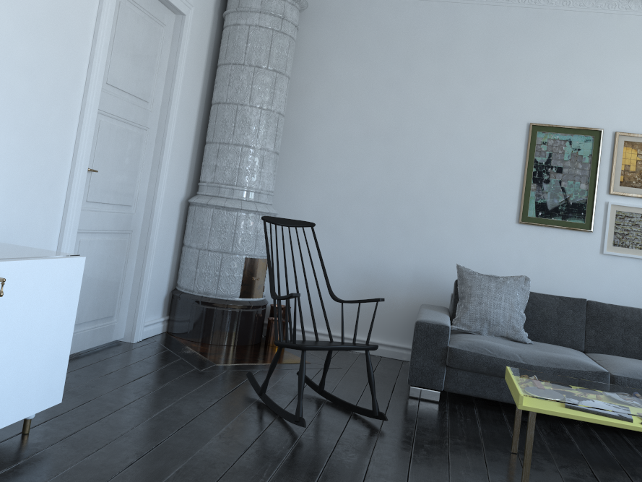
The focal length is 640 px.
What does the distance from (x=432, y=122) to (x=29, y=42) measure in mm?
3208

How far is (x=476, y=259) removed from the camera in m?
5.14

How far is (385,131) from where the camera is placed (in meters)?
5.27

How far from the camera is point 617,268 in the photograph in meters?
4.94

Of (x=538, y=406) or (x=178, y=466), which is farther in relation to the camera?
(x=538, y=406)

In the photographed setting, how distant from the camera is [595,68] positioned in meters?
4.94

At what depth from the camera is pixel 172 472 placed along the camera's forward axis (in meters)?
2.53

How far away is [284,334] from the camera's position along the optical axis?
509cm

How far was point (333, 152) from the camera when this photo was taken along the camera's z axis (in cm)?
535

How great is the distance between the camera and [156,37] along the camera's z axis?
4.25 m

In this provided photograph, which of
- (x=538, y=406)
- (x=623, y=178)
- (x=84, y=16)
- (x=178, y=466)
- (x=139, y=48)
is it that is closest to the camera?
(x=178, y=466)

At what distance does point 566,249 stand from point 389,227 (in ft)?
4.58

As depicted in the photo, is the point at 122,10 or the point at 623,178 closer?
the point at 122,10

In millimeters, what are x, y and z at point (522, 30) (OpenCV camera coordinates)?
(1655, -1719, 5046)

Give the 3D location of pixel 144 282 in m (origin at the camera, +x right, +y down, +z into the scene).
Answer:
(-1.24, 0.28, 4.53)

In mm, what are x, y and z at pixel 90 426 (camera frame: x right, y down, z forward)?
(-999, 798, 2879)

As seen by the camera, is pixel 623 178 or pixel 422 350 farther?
pixel 623 178

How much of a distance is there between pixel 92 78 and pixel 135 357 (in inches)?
69.8

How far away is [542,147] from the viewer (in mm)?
5026

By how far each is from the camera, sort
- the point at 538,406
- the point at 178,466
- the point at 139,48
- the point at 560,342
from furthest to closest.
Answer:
the point at 560,342
the point at 139,48
the point at 538,406
the point at 178,466

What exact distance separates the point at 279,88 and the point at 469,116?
5.16ft

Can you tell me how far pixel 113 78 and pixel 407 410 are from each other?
2.65 meters

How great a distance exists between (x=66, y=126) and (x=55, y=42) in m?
0.45
